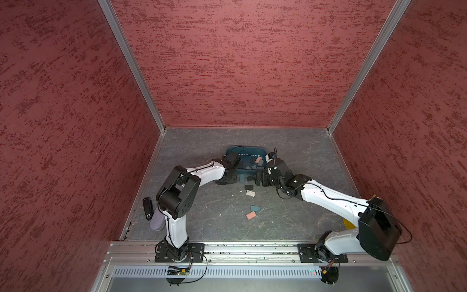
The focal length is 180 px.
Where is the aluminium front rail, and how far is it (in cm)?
(217, 254), 76.6 cm
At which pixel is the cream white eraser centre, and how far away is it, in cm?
(250, 192), 93.0 cm
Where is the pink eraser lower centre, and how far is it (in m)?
(252, 214), 0.854 m
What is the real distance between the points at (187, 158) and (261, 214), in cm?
54.0
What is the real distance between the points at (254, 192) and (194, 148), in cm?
47.2
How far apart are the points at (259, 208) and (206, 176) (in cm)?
40.8
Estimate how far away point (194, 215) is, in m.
0.859
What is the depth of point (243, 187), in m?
0.952
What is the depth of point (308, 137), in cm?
118.8
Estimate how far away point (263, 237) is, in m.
0.799
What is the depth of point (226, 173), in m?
0.714
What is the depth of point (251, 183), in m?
0.969
